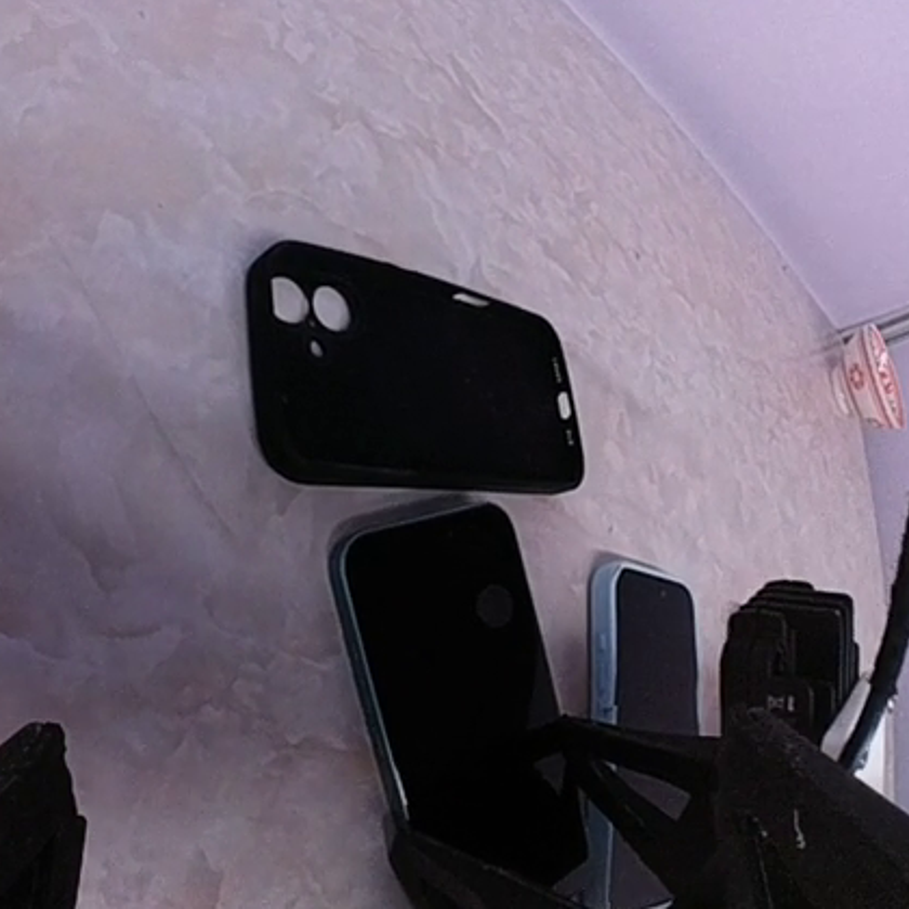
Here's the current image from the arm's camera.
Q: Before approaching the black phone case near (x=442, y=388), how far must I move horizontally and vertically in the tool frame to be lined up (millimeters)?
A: right 20, down 30
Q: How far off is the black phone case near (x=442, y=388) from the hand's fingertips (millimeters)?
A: 183
